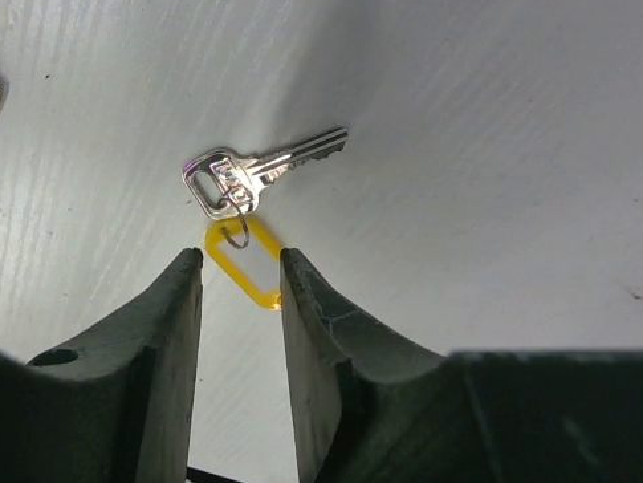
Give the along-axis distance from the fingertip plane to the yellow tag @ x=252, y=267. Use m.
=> 0.016
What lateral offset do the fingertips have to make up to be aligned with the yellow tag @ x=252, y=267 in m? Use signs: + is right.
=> 0.004
